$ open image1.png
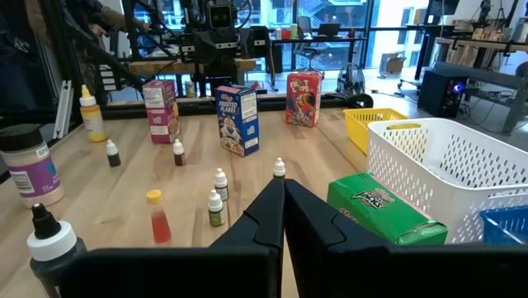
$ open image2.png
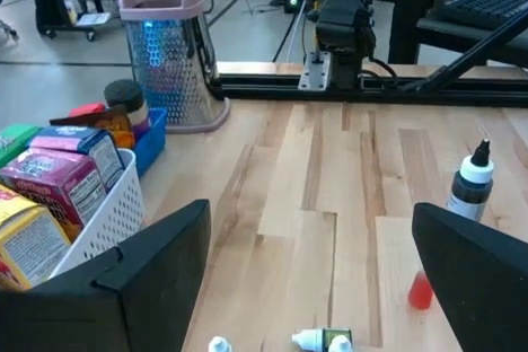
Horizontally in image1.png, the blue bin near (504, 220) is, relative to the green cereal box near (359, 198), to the right.
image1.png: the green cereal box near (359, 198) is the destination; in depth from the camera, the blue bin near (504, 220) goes closer
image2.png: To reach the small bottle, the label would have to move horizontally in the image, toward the right.
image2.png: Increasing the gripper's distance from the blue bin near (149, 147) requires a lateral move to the right.
